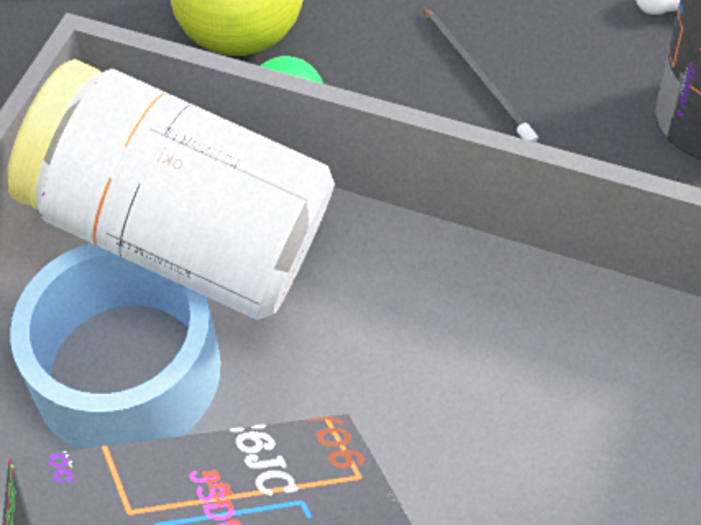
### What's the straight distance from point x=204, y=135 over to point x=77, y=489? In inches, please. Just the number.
7.1

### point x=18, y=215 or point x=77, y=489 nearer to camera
point x=77, y=489

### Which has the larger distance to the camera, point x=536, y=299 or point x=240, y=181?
point x=536, y=299

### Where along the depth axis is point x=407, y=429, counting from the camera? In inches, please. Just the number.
26.2

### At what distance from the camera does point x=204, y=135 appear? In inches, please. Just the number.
24.0

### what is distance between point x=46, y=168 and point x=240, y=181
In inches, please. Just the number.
3.4

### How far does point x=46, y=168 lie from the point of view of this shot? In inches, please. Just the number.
23.8

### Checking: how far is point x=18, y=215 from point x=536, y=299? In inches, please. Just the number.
10.6

